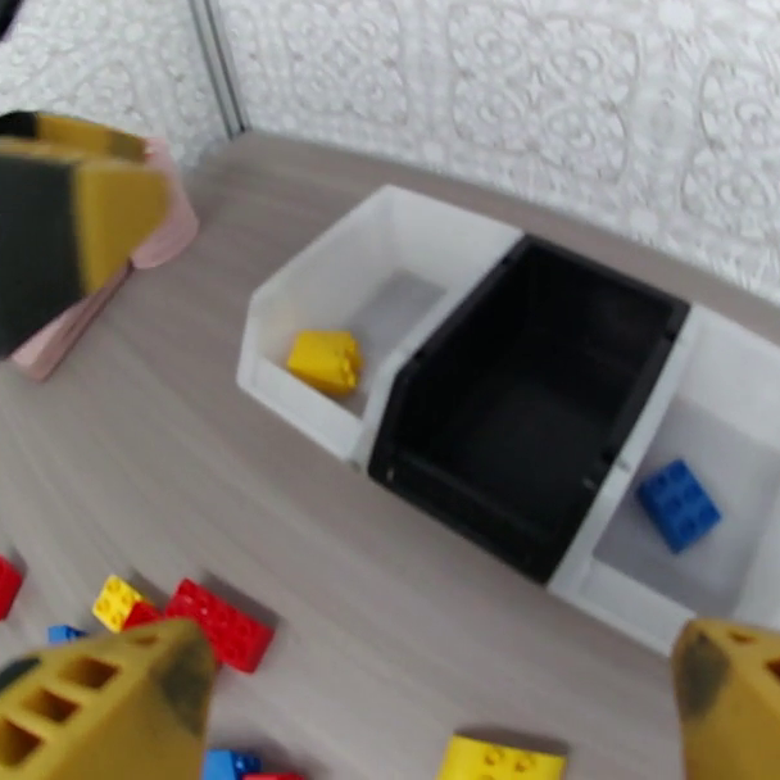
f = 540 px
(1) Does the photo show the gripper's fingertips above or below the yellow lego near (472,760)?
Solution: Above
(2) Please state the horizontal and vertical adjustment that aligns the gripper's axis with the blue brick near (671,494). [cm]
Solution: Right 12.8 cm, down 9.9 cm
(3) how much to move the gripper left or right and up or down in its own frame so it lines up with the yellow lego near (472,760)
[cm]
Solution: Right 1.0 cm, down 17.7 cm
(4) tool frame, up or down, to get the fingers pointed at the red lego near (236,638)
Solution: Down
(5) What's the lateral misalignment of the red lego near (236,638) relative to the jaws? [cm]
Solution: Left 12.1 cm
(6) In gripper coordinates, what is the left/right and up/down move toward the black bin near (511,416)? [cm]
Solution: Right 4.0 cm, down 8.9 cm
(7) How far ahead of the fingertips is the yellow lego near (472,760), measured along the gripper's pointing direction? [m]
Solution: 0.054 m
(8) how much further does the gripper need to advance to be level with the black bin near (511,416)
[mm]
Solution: 250 mm
